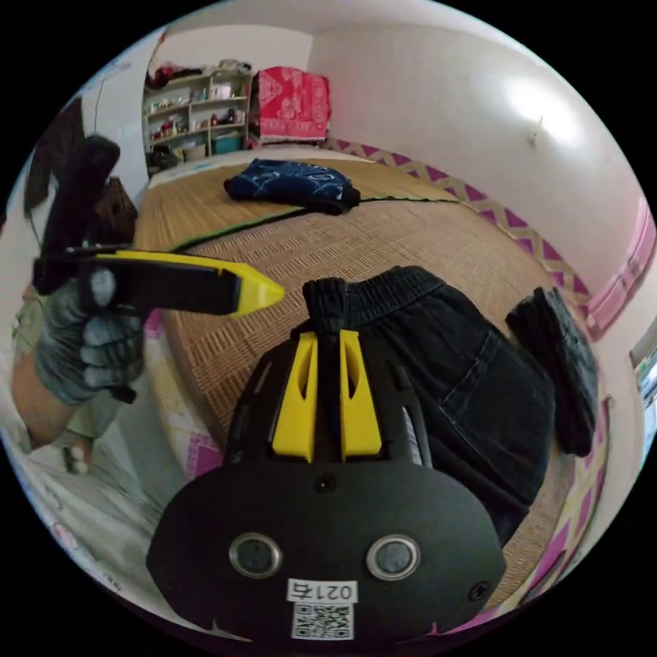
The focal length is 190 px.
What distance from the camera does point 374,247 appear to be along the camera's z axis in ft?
1.349

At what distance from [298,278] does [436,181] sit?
2.150 meters

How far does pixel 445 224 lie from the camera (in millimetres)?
671

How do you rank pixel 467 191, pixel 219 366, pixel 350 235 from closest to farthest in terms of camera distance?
pixel 219 366
pixel 350 235
pixel 467 191

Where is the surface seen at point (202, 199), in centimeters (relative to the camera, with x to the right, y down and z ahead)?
(-43.5, -45.5, 48.3)

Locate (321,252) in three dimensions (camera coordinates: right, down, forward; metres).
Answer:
(-0.017, -0.158, 0.365)

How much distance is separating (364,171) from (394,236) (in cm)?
104.5

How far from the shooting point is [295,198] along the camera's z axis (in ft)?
1.542

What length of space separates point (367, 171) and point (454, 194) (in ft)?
3.376

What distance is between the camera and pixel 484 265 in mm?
516

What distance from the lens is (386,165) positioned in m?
1.663

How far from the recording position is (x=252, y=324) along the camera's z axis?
0.800 feet

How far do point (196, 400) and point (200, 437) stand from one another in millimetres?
44

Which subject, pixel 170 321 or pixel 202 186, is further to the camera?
pixel 202 186

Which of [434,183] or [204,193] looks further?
[434,183]

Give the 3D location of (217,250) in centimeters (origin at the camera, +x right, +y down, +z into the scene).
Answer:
(-22.3, -16.2, 32.5)

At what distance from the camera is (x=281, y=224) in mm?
415

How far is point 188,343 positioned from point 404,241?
0.525m

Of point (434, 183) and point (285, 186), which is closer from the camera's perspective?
point (285, 186)

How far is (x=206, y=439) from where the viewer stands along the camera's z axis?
6.58 inches

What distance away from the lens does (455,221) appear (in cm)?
76.1

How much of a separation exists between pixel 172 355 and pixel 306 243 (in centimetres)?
31.7

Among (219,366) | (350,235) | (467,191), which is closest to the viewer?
(219,366)
